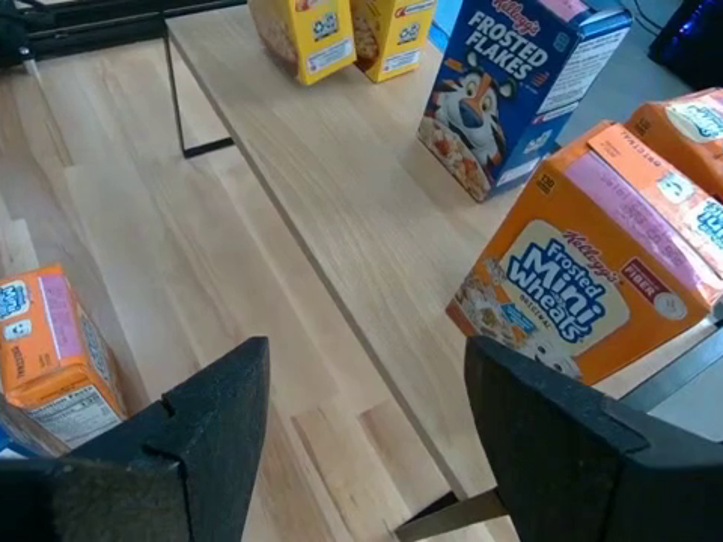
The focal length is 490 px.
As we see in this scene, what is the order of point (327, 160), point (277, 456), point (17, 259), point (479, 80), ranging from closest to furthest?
point (479, 80), point (327, 160), point (277, 456), point (17, 259)

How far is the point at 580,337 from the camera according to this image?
0.19 metres

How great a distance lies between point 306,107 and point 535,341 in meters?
0.23

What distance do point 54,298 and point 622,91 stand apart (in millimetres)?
2523

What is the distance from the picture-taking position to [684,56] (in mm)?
2367

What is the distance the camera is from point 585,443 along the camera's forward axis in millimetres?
66

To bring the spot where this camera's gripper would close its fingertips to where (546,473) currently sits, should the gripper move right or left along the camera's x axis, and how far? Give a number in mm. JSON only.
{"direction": "right", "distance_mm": 25}

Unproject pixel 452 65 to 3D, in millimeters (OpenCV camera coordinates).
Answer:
(54, -123, 295)

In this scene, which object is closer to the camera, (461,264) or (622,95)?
(461,264)

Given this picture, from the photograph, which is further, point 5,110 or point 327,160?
point 5,110

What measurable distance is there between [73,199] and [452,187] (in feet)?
1.15

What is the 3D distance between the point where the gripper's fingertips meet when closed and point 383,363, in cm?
14.6

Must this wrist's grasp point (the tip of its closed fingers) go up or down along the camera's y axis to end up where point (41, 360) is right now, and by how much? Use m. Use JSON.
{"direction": "down", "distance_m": 0.028}

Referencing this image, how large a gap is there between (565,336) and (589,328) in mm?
13

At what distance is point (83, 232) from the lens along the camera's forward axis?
1.390ft

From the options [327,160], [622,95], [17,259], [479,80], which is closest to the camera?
[479,80]

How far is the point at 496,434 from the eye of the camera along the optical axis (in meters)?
0.09

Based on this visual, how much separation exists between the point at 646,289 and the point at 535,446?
0.342ft

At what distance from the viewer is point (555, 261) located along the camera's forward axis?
0.18 meters

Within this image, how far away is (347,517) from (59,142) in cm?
44.4

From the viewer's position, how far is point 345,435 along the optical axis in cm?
37.4

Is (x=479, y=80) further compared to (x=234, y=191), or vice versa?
(x=234, y=191)

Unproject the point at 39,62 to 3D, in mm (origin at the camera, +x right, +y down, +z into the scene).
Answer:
(-368, -239, 528)

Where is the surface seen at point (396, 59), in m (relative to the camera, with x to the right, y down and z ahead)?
(0.026, -0.158, 0.366)

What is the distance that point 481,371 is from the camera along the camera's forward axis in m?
0.10

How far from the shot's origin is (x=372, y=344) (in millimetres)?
258

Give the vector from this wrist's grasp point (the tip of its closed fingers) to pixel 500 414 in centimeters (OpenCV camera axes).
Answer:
(2.2, 0.7, -2.1)
